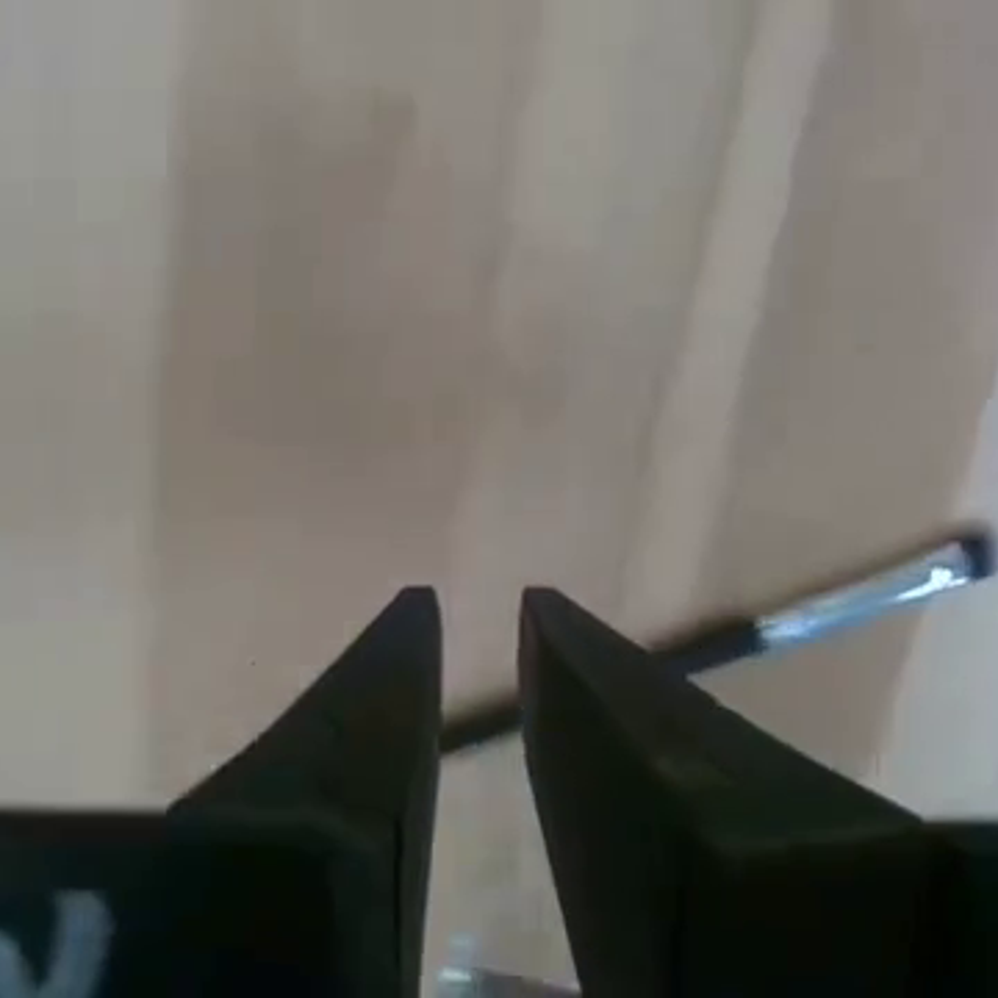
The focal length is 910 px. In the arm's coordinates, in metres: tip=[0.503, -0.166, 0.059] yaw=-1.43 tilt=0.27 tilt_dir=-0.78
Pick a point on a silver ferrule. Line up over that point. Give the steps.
Silver ferrule: at (938, 569)
Going straight down, the gripper lands at: (406, 582)
Gap right in the picture ≈ 0.094 m
Gap up in the picture ≈ -0.002 m
Picture right, in the arm's axes = (cos(yaw), sin(yaw)) = (cos(-1.43), sin(-1.43)) = (0.140, -0.990)
Picture up, in the arm's axes = (-sin(yaw), cos(yaw)) = (0.990, 0.140)
Move = gap right * picture right + gap up * picture up = 0.094 * (0.140, -0.990) + (-0.002) * (0.990, 0.140) = (0.011, -0.093) m
Goal = tip + move = (0.503, -0.166) + (0.011, -0.093) = (0.514, -0.259) m
Distance to move = sqrt(0.011^2 + (-0.093)^2) = 0.094 m
Lined up already (within 0.02 m)? 0.094 >= 0.02, so no
